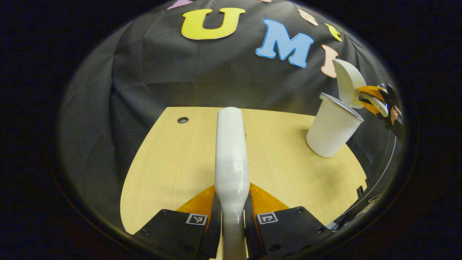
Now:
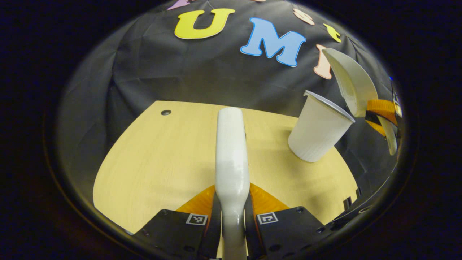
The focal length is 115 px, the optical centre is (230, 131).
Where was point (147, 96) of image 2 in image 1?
[156, 103]
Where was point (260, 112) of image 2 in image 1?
[275, 112]
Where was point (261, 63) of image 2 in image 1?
[275, 65]
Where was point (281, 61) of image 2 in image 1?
[293, 62]
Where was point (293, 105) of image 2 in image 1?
[304, 104]
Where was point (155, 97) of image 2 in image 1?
[166, 103]
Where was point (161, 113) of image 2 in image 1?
[178, 121]
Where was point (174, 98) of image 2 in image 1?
[187, 103]
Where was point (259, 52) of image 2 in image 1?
[273, 54]
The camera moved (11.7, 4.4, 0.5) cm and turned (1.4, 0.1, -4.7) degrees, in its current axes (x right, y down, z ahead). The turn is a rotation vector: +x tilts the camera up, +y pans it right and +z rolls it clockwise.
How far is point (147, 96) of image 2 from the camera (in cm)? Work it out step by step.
Match in image 1: (156, 103)
Lens distortion: too large to triangulate
Estimated depth ≈ 61.4 cm
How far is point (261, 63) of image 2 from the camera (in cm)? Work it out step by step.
Match in image 1: (275, 65)
Lens distortion: too large to triangulate
Estimated depth ≈ 54.9 cm
